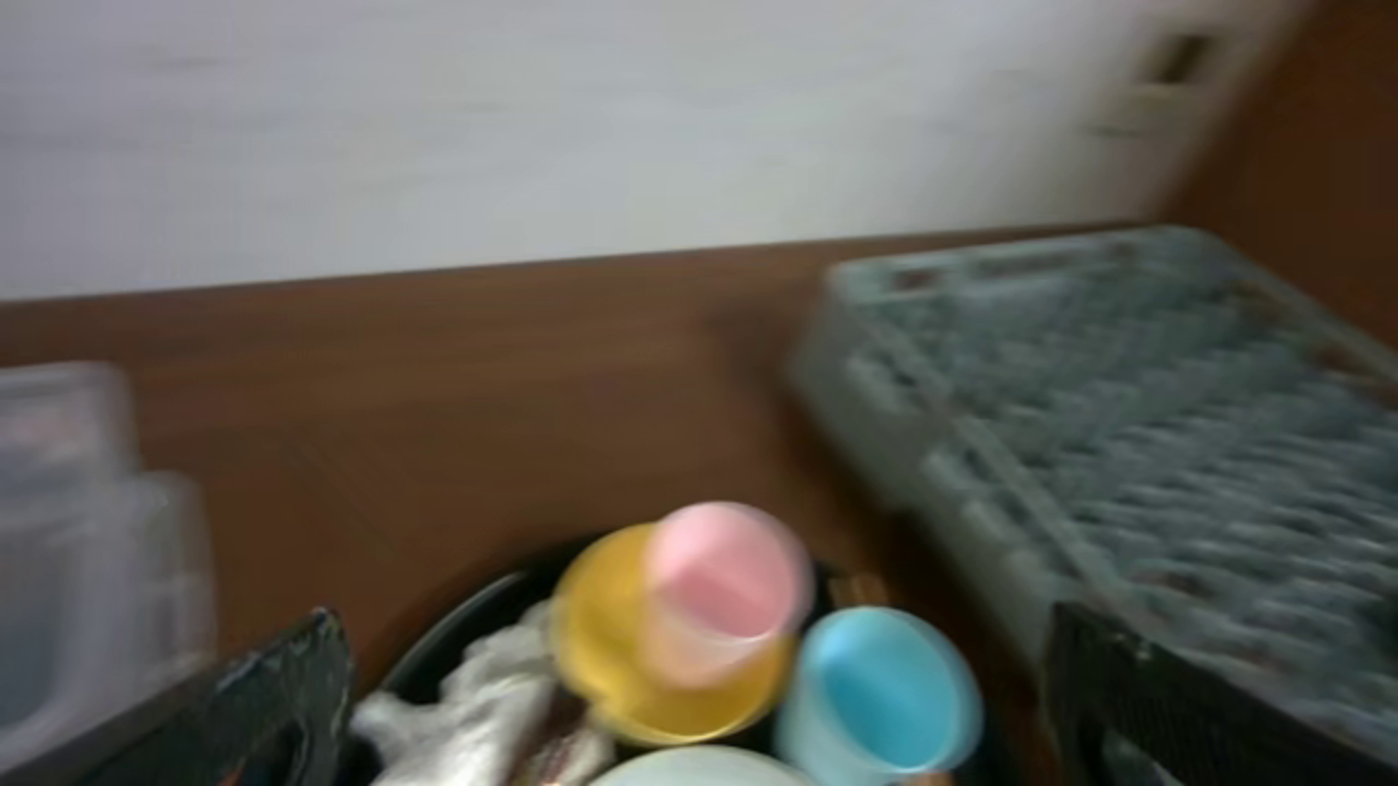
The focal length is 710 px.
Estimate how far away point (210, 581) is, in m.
0.383
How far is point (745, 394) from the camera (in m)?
0.580
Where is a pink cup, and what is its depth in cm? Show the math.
Location: (726, 557)
Edge pixels: (726, 503), (726, 675)
Apparent size = 675 - 503 = 172 px
Real size ~ 8.5 cm
Distance = focal length * real size / apparent size = 710 * 8.5 / 172 = 35.1 cm
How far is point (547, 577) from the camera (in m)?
0.413
